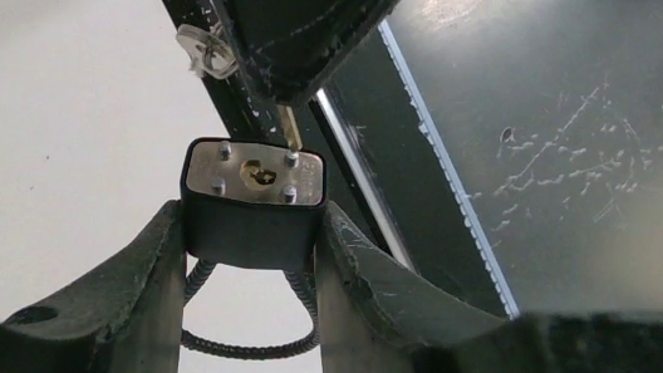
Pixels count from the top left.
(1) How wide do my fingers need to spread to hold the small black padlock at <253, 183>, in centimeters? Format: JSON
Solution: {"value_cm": 3.2}
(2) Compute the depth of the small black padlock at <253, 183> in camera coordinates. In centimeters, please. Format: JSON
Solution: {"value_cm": 12.3}
